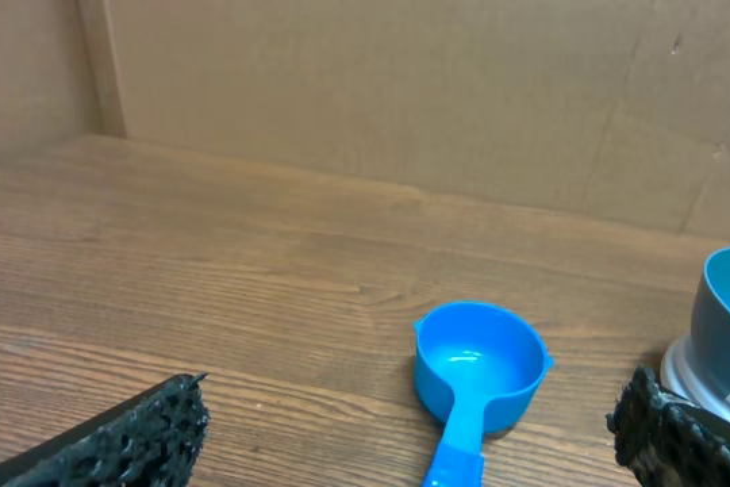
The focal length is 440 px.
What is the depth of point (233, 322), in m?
0.34
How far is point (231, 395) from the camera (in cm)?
28.5
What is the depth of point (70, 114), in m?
0.61
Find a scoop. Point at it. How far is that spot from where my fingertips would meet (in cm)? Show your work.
Where the fingertips would meet: at (416, 399), depth ≈ 9.5 cm
Scoop: at (483, 359), depth ≈ 33.1 cm
Ahead = object depth − fingertip depth = 33.1 − 9.5 = 23.6 cm
Right of the fingertips ≈ 4.8 cm
Down from the fingertips ≈ 5.3 cm
Distance = √(ahead² + right² + down²) = √(23.6² + 4.8² + 5.3²) = 24.7 cm
